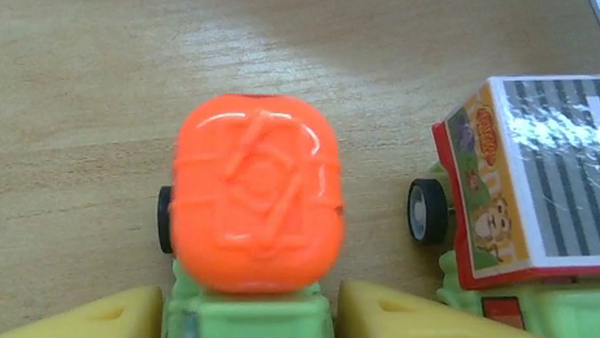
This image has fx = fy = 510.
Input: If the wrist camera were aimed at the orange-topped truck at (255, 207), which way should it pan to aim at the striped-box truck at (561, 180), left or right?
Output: Right
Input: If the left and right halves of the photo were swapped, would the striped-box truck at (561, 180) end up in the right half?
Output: No
